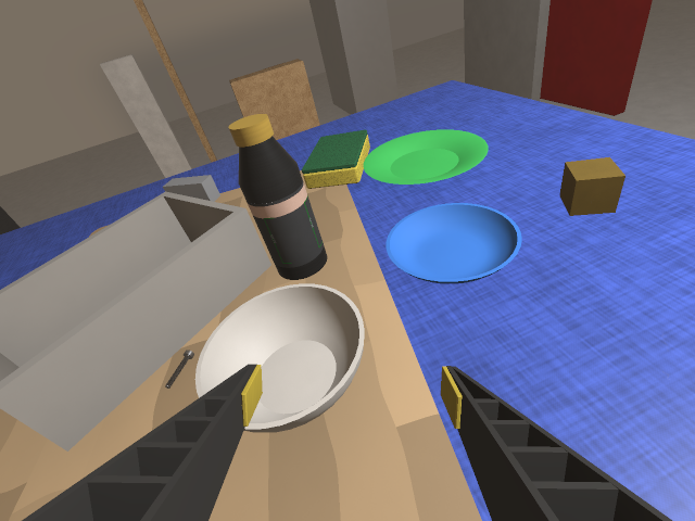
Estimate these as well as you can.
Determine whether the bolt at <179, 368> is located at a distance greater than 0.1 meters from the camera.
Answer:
yes
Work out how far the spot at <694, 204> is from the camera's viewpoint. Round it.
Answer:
Estimated at 29 centimeters.
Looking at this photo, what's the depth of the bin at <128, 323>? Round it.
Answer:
Depth: 26 centimeters.
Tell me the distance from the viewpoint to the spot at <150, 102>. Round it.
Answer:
Roughly 199 centimeters.
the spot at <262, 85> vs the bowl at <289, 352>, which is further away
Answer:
Farther: the spot at <262, 85>
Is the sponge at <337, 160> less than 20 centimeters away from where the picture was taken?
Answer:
no
